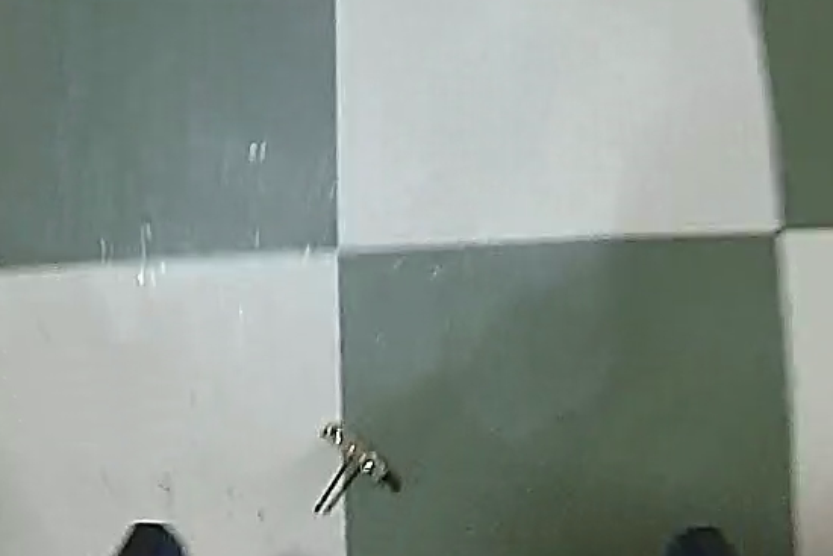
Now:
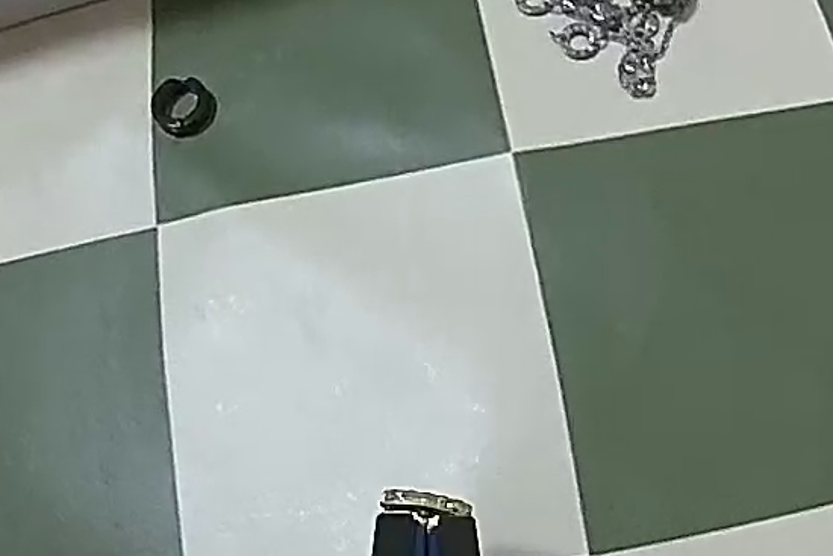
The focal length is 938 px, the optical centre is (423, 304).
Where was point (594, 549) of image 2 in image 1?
[782, 223]
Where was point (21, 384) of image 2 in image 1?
[160, 5]
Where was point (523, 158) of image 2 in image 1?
out of view
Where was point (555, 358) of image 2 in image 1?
[753, 35]
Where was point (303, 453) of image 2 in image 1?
[484, 93]
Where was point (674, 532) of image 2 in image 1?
out of view
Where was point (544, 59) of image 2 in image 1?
out of view
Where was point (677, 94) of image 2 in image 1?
out of view
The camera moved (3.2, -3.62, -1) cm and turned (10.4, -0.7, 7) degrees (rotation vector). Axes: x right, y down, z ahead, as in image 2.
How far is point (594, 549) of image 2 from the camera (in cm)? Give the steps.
Match in image 1: (782, 223)
Lens distortion: too large to triangulate
Depth by eye ≈ 16.0 cm
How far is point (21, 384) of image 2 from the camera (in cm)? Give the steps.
Match in image 1: (160, 5)
Lens distortion: too large to triangulate
Depth by eye ≈ 18.4 cm
